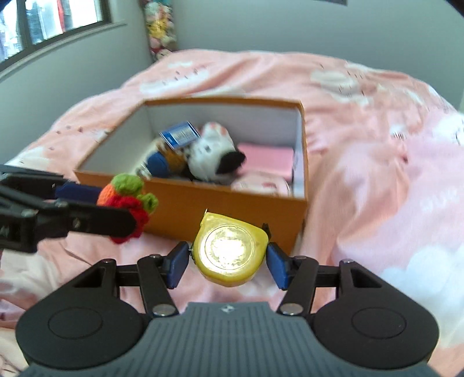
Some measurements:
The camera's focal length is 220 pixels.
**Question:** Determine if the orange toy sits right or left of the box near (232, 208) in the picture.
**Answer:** left

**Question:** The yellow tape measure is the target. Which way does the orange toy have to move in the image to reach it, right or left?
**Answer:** right

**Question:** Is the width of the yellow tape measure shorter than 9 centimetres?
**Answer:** yes

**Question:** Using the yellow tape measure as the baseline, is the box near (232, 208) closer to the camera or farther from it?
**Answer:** farther

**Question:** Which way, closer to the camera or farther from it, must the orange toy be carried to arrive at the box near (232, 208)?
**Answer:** farther

